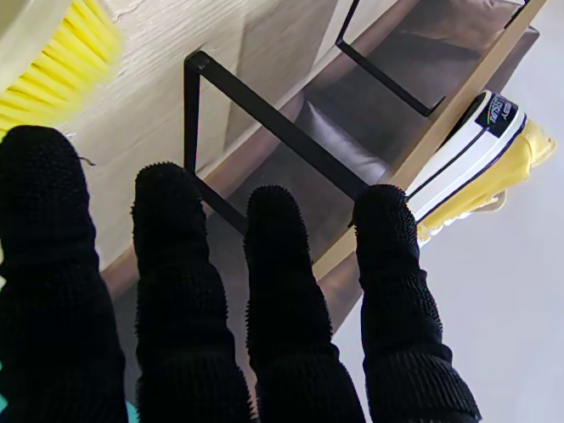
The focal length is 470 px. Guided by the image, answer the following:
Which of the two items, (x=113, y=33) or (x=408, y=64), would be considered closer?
(x=113, y=33)

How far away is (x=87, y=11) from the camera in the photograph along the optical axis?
17.4cm

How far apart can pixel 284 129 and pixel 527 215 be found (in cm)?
41.2

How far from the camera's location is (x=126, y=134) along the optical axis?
12.11 inches

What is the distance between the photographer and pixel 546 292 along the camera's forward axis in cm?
52.9

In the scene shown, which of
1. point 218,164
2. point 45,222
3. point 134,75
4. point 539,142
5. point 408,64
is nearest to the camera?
point 45,222

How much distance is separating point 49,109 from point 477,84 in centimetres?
30.2

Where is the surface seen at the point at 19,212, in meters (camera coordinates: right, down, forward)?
(-0.045, 0.000, 0.080)

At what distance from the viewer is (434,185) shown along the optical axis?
0.342m

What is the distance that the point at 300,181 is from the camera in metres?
0.556

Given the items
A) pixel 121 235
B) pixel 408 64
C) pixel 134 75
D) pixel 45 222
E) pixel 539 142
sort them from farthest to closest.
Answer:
pixel 408 64 > pixel 121 235 > pixel 539 142 > pixel 134 75 > pixel 45 222

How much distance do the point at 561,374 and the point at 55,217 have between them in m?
0.549

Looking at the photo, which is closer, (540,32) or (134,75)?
(134,75)

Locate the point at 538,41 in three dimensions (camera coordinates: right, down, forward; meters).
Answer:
(0.414, -0.276, 0.731)

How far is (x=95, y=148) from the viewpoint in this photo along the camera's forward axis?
0.287 metres

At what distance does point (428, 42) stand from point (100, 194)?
52.8 centimetres

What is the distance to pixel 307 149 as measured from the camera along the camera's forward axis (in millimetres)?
292

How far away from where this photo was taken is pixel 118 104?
272 millimetres

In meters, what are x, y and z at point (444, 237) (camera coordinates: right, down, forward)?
(0.188, 0.029, 0.543)

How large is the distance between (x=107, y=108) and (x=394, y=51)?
1.602 feet

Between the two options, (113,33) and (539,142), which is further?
(539,142)

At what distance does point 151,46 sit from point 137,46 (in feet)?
0.041

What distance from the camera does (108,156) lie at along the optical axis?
306mm
